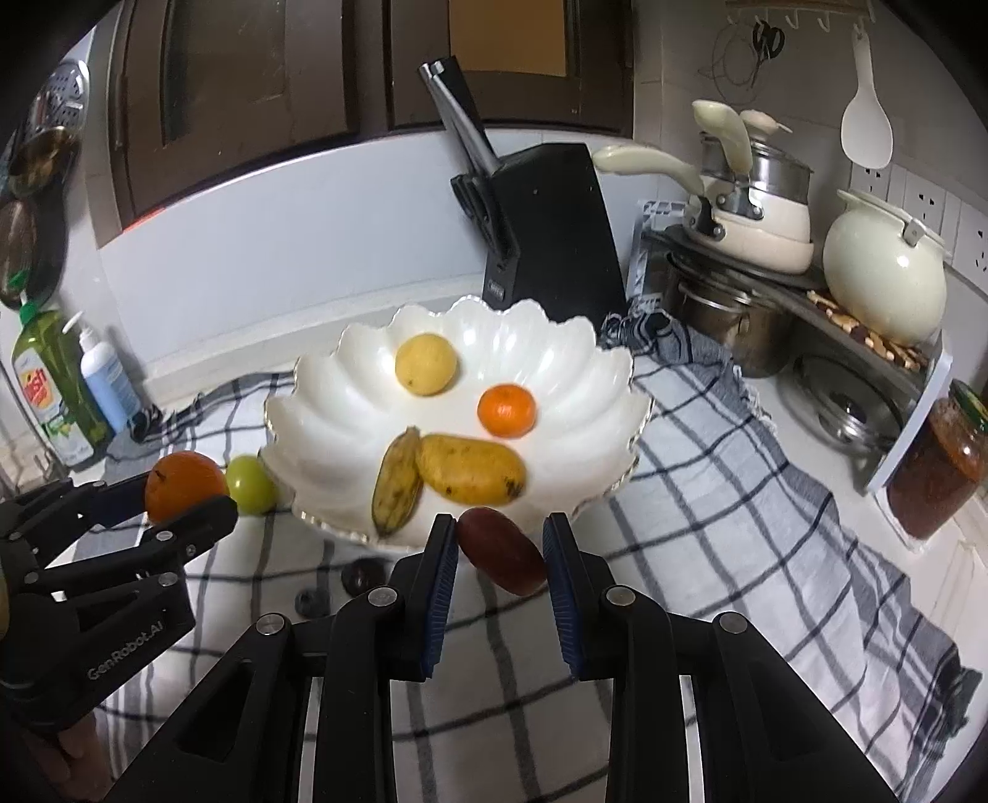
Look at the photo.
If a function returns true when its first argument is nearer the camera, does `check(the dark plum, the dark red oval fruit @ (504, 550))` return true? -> No
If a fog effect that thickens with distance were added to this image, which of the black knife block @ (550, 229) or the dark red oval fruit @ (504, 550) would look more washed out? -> The black knife block
